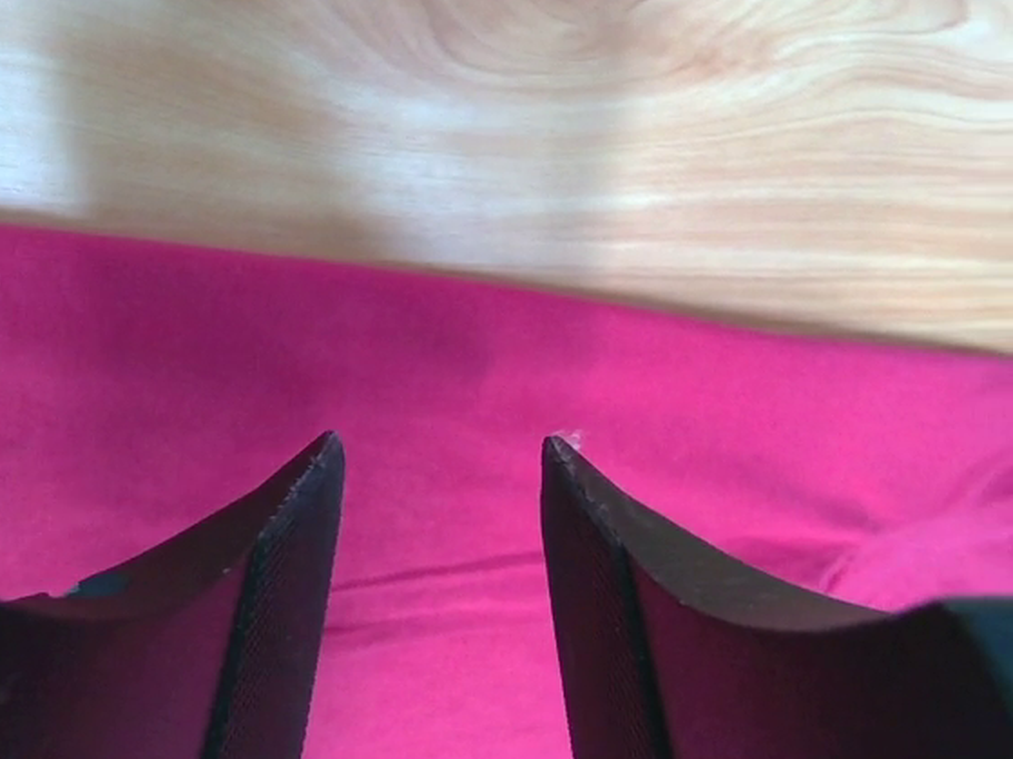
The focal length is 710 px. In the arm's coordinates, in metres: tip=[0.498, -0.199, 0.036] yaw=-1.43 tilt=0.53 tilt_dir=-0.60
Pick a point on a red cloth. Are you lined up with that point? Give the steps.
Red cloth: pixel (67, 395)
Spot straight below the gripper: (412, 409)
Gap right in the picture ≈ -0.069 m
Gap up in the picture ≈ 0.019 m
Picture right, in the arm's axes = (cos(yaw), sin(yaw)) = (cos(-1.43), sin(-1.43)) = (0.140, -0.990)
Picture up, in the arm's axes = (-sin(yaw), cos(yaw)) = (0.990, 0.140)
Move = gap right × picture right + gap up × picture up = -0.069 × (0.140, -0.990) + 0.019 × (0.990, 0.140) = (0.009, 0.071) m
New position = tip + move = (0.498, -0.199) + (0.009, 0.071) = (0.507, -0.128) m
Distance to move = √(0.009² + 0.071²) = 0.072 m
Lined up (within 0.02 m)? 0.072 ≥ 0.02, so no
